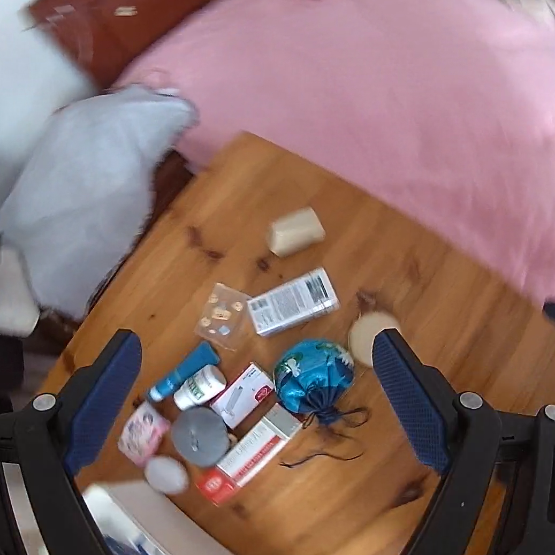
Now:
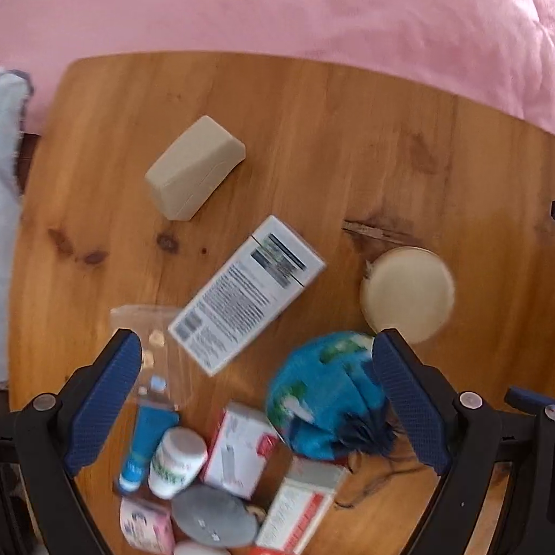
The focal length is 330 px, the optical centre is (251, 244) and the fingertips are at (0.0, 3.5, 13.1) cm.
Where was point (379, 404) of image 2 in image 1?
[336, 386]
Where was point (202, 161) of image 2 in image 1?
[300, 232]
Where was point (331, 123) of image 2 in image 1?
[373, 236]
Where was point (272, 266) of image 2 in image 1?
[313, 291]
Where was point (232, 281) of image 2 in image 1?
[291, 291]
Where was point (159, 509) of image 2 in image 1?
[165, 420]
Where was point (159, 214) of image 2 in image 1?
[266, 248]
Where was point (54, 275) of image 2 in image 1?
[181, 252]
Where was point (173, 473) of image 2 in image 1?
[199, 388]
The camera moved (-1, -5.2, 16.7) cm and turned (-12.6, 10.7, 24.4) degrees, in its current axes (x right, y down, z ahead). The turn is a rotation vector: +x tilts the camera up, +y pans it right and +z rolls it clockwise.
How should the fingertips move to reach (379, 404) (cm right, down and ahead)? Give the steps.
Match in image 1: (336, 386)
Lens distortion: too large to triangulate
Depth by eye: about 13.8 cm
Right of the camera: about 6.2 cm
Down from the camera: about 7.8 cm
From the fingertips = (right, down, depth) - fingertips = (6.2, 7.8, 13.8) - (0.0, 3.5, 13.1) = (6.2, 4.3, 0.7) cm
If I closed now, would that point be between the fingertips? no
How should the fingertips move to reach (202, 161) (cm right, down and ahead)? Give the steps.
Match in image 1: (300, 232)
Lens distortion: too large to triangulate
Depth by eye: about 17.7 cm
Right of the camera: about -2.8 cm
Down from the camera: about -4.6 cm
From the fingertips = (right, down, depth) - fingertips = (-2.8, -4.6, 17.7) - (0.0, 3.5, 13.1) = (-2.8, -8.1, 4.6) cm
If I closed now, would that point be between the fingertips? no
